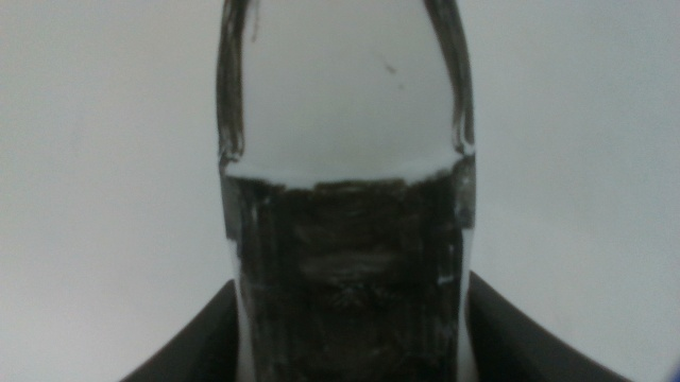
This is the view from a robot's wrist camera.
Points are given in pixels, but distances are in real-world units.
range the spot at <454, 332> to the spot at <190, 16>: 16.8 cm.
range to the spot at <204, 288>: 23.6 cm.
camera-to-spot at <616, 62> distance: 20.5 cm.
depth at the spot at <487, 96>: 21.0 cm.
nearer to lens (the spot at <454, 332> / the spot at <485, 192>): The spot at <454, 332>.
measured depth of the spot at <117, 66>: 21.0 cm.
